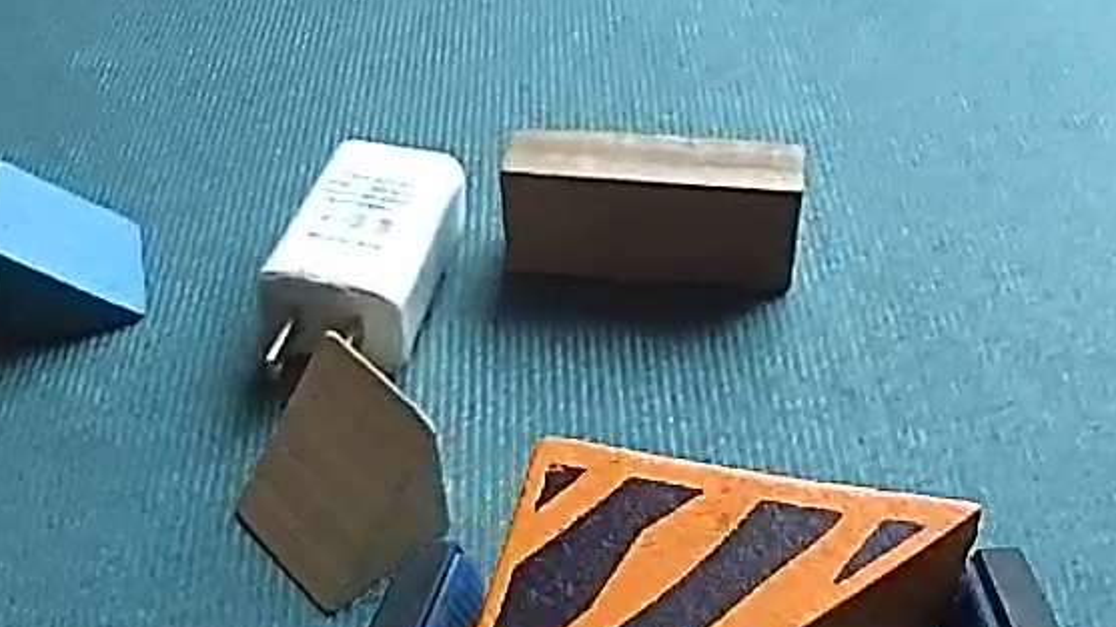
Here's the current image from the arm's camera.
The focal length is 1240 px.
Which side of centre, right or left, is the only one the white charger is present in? left
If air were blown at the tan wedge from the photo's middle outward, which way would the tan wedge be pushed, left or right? left
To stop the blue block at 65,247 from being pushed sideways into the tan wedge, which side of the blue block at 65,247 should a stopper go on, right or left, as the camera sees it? right
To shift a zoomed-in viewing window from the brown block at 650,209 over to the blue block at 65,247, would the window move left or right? left
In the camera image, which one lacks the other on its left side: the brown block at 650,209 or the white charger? the white charger
